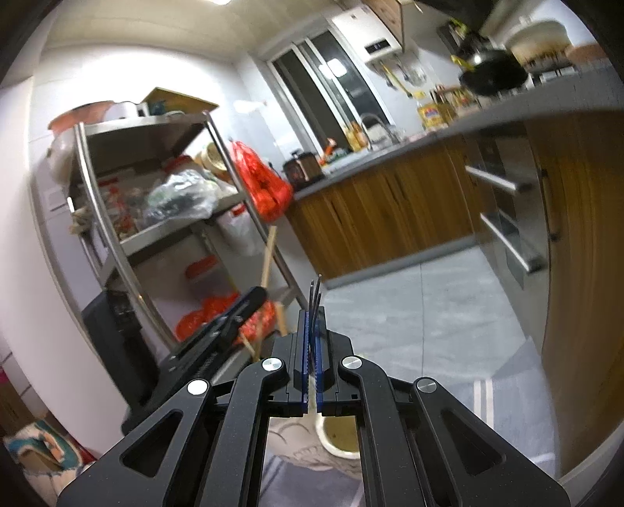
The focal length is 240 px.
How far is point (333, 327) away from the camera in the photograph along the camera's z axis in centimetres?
140.6

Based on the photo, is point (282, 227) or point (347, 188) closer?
point (347, 188)

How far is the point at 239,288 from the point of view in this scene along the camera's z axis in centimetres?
118.2

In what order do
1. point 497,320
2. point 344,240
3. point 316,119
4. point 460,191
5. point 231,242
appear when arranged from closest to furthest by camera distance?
1. point 497,320
2. point 231,242
3. point 460,191
4. point 344,240
5. point 316,119

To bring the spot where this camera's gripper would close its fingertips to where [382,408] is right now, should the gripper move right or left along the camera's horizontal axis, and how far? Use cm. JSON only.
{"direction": "right", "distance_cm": 1.9}

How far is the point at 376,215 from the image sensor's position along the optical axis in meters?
1.509

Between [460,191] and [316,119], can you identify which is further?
[316,119]

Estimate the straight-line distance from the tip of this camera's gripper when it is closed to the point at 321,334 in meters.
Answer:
0.029

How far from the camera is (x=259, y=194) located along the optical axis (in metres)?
1.418

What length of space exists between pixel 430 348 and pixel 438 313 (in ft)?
0.755

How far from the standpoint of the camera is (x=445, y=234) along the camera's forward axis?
4.566 feet

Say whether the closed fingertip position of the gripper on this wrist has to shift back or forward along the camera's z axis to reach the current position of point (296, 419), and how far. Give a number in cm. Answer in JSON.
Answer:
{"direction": "forward", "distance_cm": 4.2}

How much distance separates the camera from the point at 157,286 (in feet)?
2.642

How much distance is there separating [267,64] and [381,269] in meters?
2.264

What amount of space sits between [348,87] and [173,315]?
7.090 feet

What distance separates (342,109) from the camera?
6.093 feet

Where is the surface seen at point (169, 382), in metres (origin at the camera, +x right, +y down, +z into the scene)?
(-0.096, 0.082, 0.124)

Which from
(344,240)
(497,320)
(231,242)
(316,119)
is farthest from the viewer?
(316,119)

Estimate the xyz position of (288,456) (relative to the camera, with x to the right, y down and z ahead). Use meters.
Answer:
(-0.023, 0.188, 0.171)

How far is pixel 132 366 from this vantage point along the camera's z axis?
0.116 metres

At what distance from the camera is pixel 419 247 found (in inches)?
58.86

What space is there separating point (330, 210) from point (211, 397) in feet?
5.220

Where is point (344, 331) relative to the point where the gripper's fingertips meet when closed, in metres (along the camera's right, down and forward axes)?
(0.181, 0.377, 1.189)

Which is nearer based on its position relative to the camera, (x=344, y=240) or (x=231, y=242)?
(x=231, y=242)

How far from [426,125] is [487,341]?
1.428 metres

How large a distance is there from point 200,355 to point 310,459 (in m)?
0.147

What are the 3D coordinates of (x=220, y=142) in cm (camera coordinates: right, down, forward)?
(-36.2, -45.2, 81.5)
